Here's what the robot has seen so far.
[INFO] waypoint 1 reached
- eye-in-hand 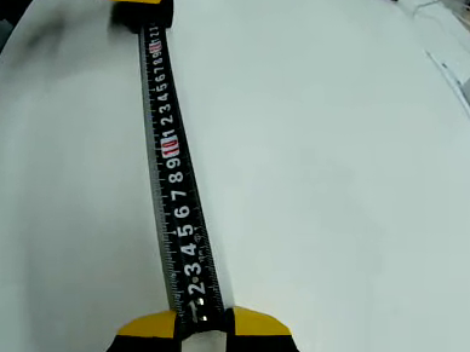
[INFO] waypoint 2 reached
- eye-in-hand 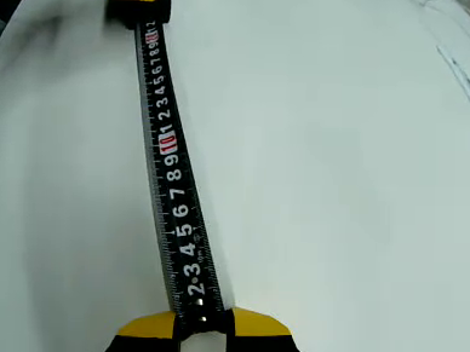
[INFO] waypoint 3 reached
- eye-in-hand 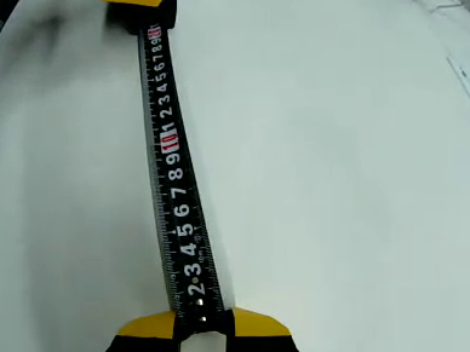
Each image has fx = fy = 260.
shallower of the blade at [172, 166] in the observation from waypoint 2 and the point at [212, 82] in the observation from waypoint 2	The blade at [172, 166] in the observation from waypoint 2
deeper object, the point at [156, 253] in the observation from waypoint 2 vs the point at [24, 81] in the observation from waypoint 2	The point at [24, 81] in the observation from waypoint 2
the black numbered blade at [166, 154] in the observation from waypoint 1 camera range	12.9cm
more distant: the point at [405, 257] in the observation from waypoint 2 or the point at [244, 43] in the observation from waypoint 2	The point at [244, 43] in the observation from waypoint 2
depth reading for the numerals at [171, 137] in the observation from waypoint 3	12.9cm
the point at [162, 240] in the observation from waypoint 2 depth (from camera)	11.1cm
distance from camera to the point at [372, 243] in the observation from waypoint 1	14.3cm
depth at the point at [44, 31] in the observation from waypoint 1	19.6cm
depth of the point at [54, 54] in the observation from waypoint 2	16.8cm
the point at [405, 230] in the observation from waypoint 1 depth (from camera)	15.0cm
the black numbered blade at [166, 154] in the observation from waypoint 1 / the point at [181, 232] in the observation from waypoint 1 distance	4.2cm
